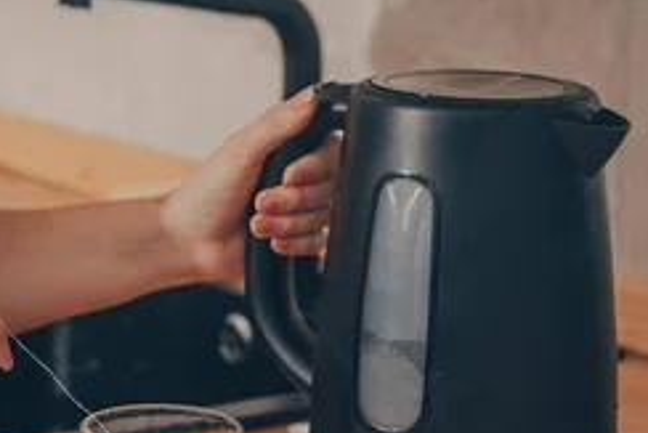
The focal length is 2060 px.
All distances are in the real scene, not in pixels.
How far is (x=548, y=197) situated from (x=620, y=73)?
47cm

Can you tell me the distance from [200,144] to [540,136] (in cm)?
89

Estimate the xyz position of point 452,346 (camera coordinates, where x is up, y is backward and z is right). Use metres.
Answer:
(-0.07, -1.08, 0.07)

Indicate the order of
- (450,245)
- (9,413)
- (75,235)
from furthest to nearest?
(9,413), (75,235), (450,245)

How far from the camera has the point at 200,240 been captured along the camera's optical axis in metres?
1.36

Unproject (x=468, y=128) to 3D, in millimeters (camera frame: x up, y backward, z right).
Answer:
(45, -1069, 75)

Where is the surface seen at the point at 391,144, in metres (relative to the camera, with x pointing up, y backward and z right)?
(0.04, -1.09, 0.04)

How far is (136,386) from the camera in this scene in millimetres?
1695

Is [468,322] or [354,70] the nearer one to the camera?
[468,322]

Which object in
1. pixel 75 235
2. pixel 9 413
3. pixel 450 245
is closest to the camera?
pixel 450 245

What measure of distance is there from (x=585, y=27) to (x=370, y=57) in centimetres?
24

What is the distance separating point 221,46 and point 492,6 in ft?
1.20

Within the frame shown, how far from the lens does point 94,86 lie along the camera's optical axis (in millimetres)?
2065

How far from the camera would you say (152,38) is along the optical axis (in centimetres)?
198

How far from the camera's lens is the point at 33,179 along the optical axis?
214 centimetres

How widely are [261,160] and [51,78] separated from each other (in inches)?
34.1

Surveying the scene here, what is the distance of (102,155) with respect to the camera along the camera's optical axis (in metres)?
2.04

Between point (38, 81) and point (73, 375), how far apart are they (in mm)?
529

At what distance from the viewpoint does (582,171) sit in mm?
1094

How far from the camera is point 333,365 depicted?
112 centimetres

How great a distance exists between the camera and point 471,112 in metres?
1.07

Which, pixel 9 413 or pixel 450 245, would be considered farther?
pixel 9 413

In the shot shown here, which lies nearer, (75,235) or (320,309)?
(320,309)
